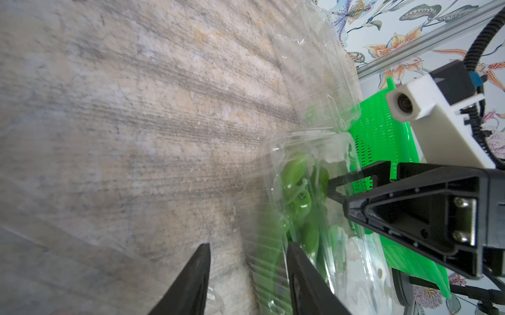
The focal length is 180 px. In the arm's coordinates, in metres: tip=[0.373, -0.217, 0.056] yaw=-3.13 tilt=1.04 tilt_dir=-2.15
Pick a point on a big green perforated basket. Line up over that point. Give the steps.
Big green perforated basket: at (383, 137)
Spot straight below the gripper: (205, 244)
Error right in the image ~ 0.308 m
Error up in the image ~ 0.148 m
Image right, in the arm's axes = (cos(yaw), sin(yaw)) = (cos(-3.13), sin(-3.13)) = (-1.000, -0.012)
Image up, in the arm's axes = (-sin(yaw), cos(yaw)) = (0.012, -1.000)
Move = error right * image right + error up * image up = 0.308 * (-1.000, -0.012) + 0.148 * (0.012, -1.000) = (-0.306, -0.152) m
Target = tip + move = (0.373, -0.217) + (-0.306, -0.152) = (0.067, -0.369) m
Distance to move = sqrt((-0.306)**2 + (-0.152)**2) = 0.342 m
Lined up to begin with (within 0.02 m)? 0.342 >= 0.02, so no
